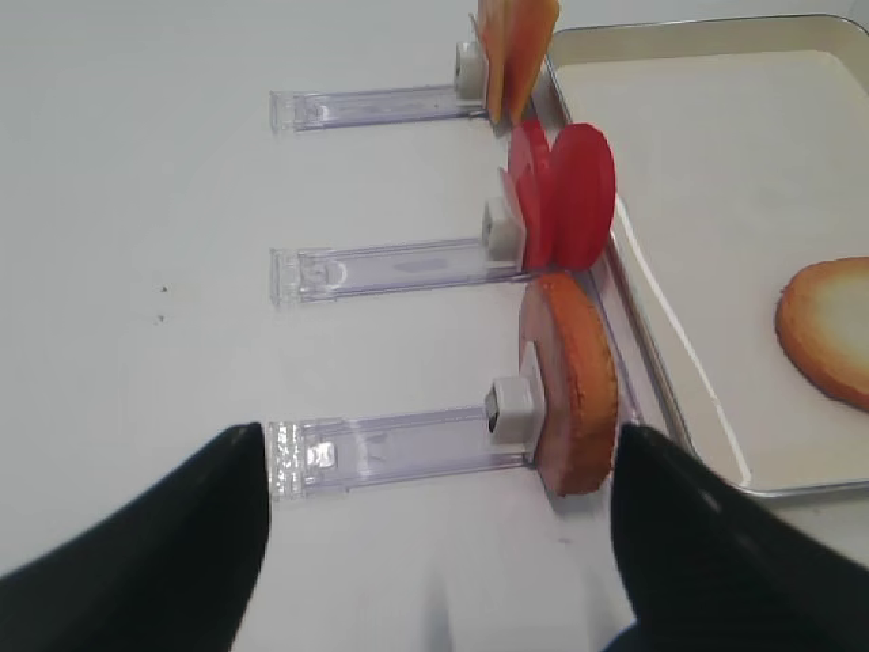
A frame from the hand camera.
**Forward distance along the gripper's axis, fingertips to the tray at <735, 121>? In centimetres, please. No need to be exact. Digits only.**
38

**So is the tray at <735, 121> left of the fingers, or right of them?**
right

